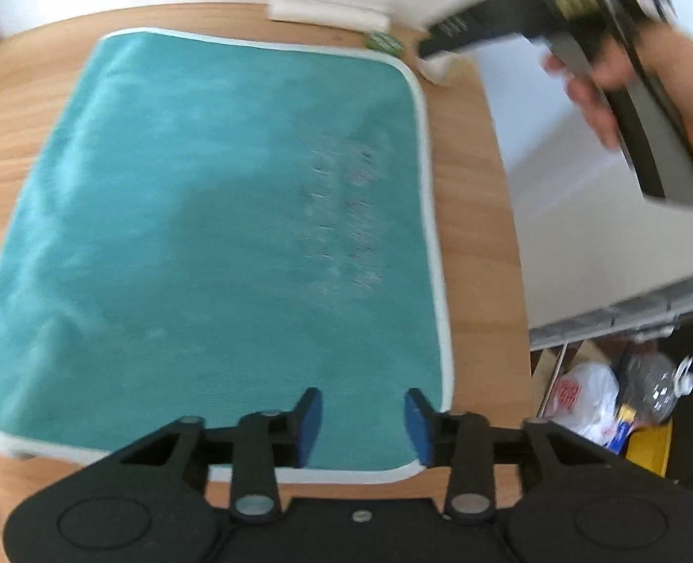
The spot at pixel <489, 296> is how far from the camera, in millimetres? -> 274 millimetres
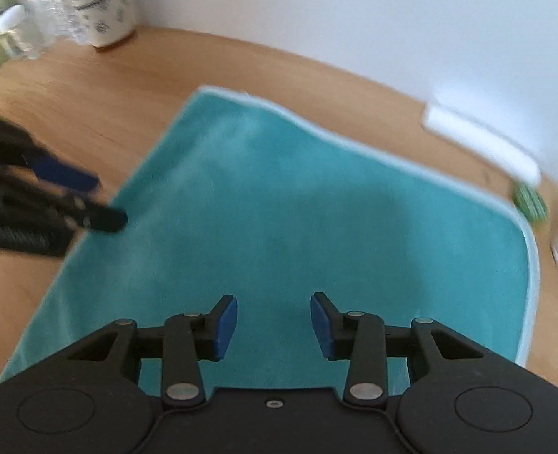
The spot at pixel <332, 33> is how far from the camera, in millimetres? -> 281 millimetres
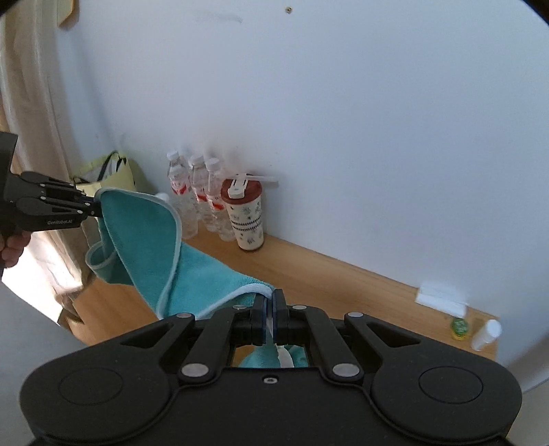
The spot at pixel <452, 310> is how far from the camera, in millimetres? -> 452 millimetres
